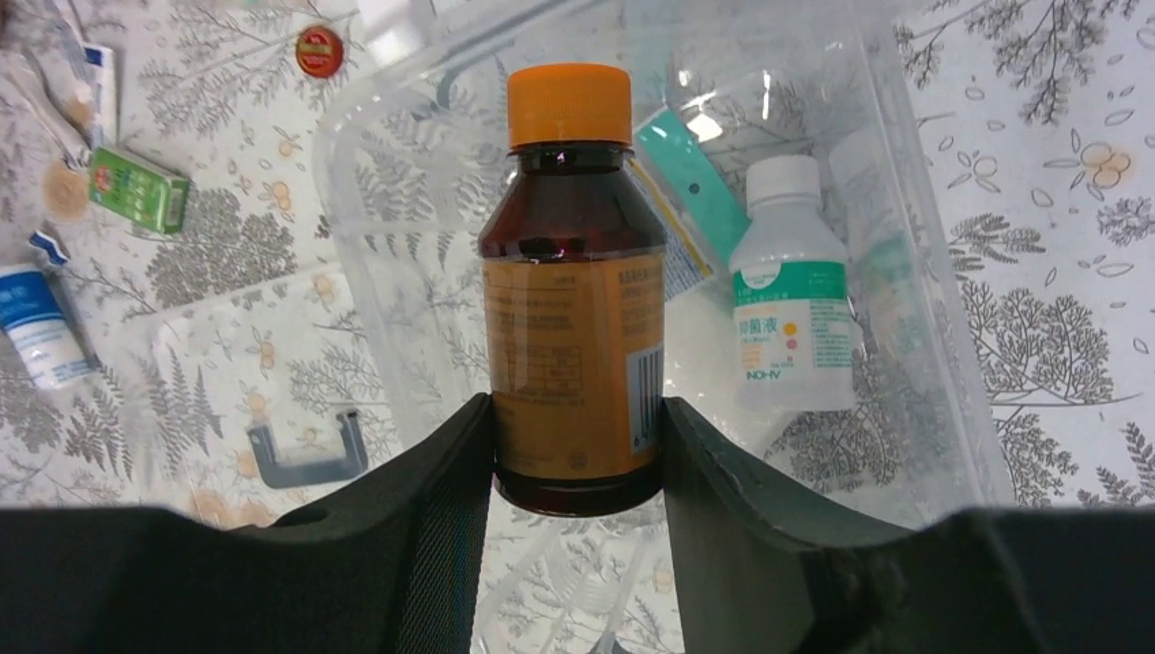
From one end to the other, the orange cap at (570, 106) is roughly 0.026 m.
To grasp the orange cap at (570, 106), the gripper must open about 0.015 m.
The real-world distance between the green label at (790, 320) and the orange cap at (570, 106) is approximately 0.133 m.
